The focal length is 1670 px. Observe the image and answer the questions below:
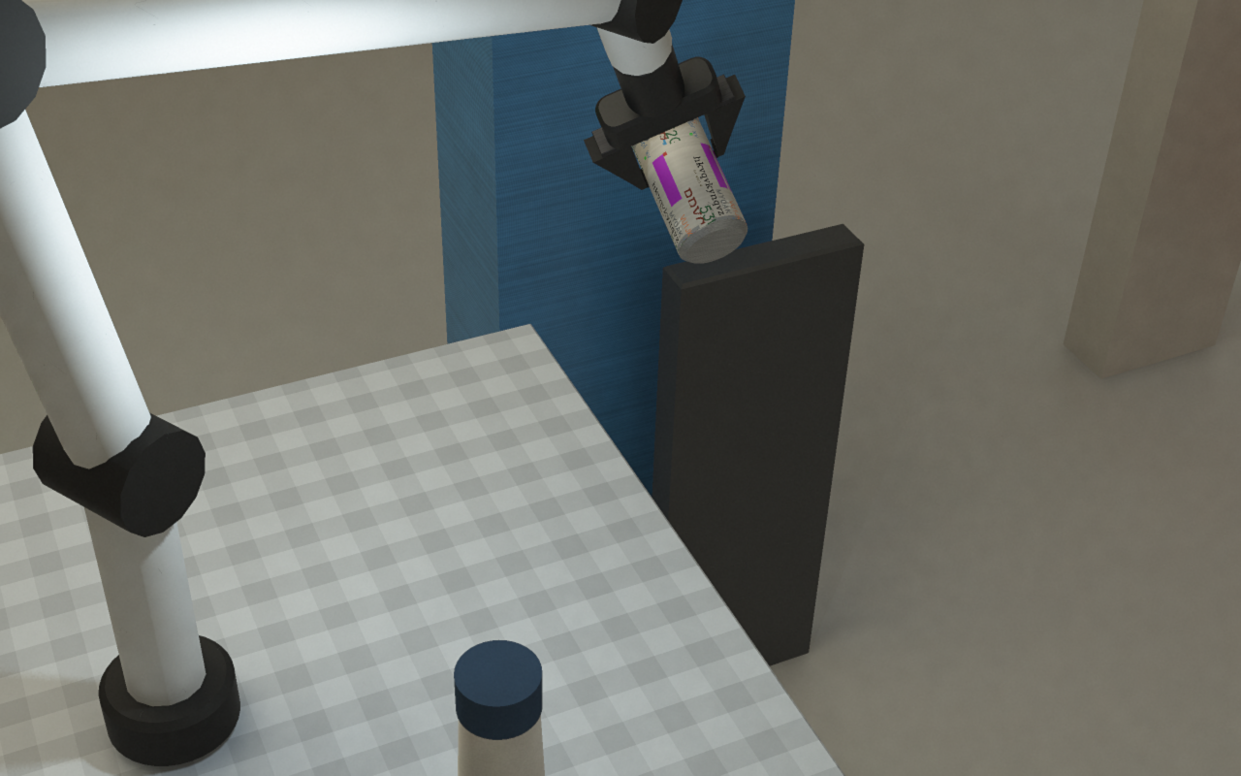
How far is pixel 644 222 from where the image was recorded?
1.85 m

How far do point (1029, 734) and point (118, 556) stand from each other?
158.4cm

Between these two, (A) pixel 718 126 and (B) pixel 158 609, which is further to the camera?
(A) pixel 718 126

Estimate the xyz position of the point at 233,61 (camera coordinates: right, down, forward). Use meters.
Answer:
(-0.173, -0.146, 0.747)

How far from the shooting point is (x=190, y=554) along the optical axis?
103.5 cm

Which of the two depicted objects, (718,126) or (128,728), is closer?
(128,728)

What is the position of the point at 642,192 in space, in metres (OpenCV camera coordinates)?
(0.024, -0.214, 1.828)

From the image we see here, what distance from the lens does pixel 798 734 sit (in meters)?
0.93

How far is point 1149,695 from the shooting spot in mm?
2214

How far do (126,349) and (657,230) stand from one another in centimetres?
123.7

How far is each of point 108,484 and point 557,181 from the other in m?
1.04

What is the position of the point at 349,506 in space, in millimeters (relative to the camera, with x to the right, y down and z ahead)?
(-174, 76, 1073)

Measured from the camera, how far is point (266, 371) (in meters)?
2.72

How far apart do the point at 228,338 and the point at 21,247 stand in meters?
2.14

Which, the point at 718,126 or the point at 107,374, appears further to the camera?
the point at 718,126

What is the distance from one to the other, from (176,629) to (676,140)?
52.6cm

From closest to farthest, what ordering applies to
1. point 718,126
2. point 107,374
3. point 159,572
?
point 107,374 → point 159,572 → point 718,126

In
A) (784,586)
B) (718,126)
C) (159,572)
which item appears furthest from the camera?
(784,586)

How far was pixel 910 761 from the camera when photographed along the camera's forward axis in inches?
83.38

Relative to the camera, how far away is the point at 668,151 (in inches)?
47.24

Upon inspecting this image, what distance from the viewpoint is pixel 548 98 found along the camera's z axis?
67.13 inches

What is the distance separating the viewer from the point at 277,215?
3.08 m

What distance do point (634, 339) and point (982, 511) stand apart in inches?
31.12
